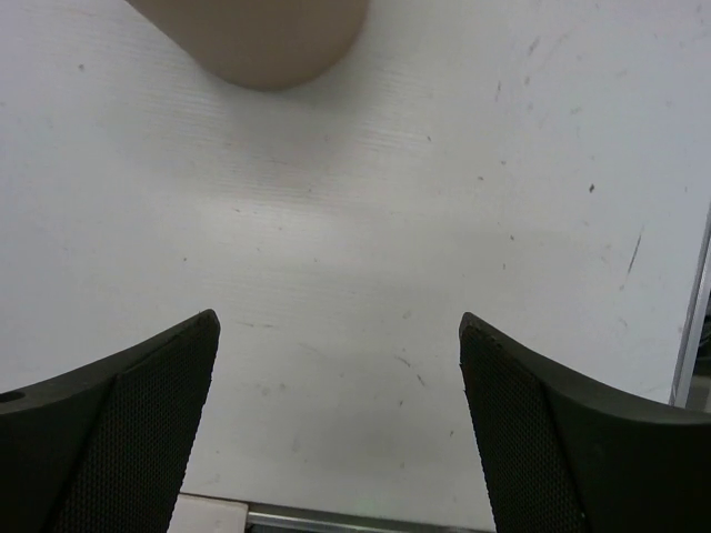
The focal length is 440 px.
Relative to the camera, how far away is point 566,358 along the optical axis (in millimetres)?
363

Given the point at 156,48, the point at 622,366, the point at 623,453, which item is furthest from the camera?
the point at 622,366

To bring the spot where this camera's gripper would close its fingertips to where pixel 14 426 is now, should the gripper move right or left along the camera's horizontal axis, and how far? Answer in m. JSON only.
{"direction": "left", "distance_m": 0.042}

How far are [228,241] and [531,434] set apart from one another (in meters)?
0.305

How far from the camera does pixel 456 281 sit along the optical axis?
35.7 cm

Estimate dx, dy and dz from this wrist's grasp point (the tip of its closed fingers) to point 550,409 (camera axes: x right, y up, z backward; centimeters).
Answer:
(4.2, -0.8, 7.1)

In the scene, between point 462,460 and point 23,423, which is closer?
point 23,423

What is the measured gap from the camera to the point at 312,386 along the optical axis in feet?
1.198

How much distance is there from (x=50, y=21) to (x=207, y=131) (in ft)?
0.478

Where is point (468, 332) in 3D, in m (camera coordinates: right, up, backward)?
(0.035, -0.019, -0.137)

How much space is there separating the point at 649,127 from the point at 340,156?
0.249m

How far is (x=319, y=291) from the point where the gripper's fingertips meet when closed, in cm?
20.9

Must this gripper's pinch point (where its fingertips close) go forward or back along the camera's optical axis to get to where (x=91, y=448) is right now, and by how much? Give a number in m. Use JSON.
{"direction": "back", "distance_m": 0.070}

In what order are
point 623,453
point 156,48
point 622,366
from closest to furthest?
1. point 623,453
2. point 156,48
3. point 622,366

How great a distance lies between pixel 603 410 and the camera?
2.68 inches

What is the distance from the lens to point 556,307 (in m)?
0.359

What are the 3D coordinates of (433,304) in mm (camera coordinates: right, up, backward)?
(64, -26, -358)

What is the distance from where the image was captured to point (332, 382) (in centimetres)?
36.5

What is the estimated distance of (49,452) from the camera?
0.224 feet

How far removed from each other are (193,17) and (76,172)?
209mm

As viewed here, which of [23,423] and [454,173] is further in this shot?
[454,173]

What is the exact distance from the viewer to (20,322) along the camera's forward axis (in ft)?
1.177

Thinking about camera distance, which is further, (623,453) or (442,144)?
(442,144)

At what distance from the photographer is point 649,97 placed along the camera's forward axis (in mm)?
343

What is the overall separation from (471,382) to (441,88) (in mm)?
278

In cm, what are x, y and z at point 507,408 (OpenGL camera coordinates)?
(3.5, -3.1, -10.0)

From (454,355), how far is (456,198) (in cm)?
13.0
